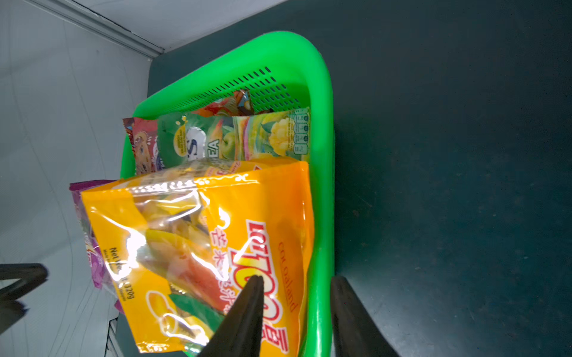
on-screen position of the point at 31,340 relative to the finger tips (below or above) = below
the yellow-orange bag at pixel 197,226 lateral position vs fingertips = left by 6.1 cm
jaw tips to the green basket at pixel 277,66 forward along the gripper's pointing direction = 13.7 cm
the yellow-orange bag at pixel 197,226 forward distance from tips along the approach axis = 3.6 cm
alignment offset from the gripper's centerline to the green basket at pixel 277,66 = left by 1.5 cm, up by 9.0 cm
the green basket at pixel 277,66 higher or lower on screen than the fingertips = higher
